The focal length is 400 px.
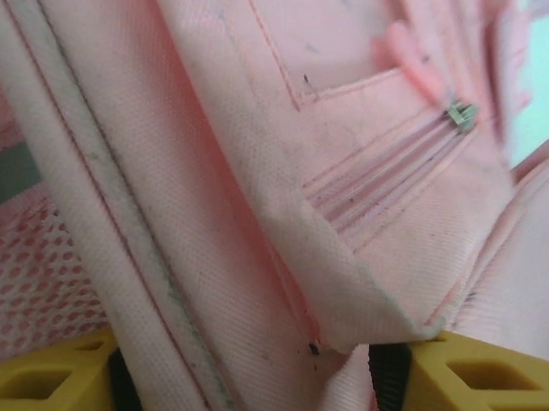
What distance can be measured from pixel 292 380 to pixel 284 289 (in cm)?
1.7

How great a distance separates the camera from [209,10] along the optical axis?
0.07 metres

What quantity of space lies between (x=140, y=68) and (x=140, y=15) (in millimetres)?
11

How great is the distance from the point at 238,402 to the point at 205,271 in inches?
0.97

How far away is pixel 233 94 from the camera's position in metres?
0.07

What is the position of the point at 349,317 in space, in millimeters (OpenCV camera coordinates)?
(14, 21, 76)

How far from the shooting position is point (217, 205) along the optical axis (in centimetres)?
7.6

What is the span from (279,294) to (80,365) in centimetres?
3.9

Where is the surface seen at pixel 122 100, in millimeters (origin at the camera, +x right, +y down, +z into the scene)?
(-26, -18, 67)

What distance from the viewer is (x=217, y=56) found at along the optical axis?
7.3cm

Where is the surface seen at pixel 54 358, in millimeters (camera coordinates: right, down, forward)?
(-41, 29, 72)

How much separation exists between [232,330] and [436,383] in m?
0.04

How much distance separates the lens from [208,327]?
0.230 ft

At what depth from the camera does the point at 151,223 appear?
68 millimetres

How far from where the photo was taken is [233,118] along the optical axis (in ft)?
0.24

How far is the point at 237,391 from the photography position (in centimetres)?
7.2

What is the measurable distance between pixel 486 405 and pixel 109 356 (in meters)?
0.06

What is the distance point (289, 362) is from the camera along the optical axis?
0.08 metres
